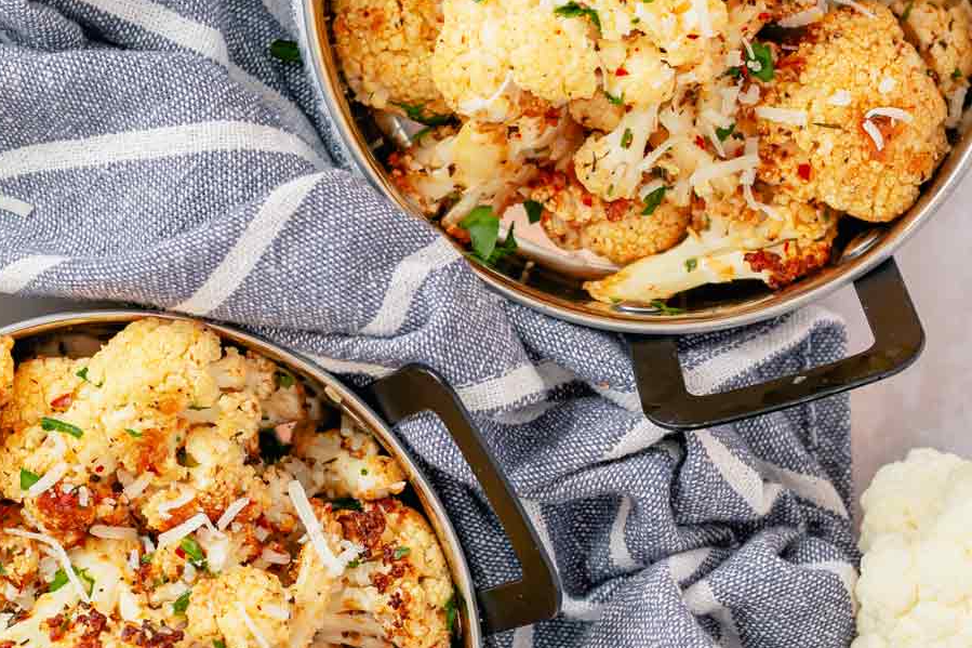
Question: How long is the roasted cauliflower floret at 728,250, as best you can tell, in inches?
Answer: About 2.4 in

